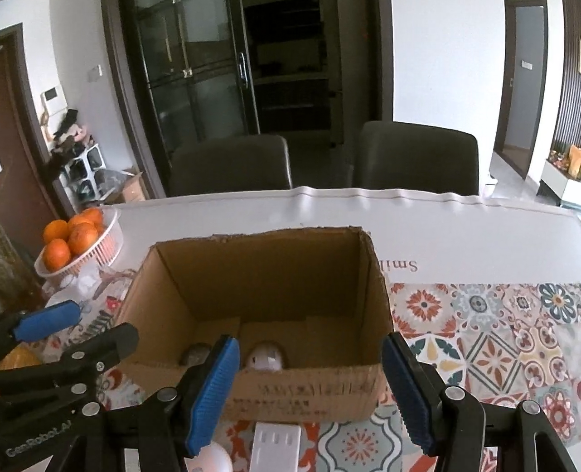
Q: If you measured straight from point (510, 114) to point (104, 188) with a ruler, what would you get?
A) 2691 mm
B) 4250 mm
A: B
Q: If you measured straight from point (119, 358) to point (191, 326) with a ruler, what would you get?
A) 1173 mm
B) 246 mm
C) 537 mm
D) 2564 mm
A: B
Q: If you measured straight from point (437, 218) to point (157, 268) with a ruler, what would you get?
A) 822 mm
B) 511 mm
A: B
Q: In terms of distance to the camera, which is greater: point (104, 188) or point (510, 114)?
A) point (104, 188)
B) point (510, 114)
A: B
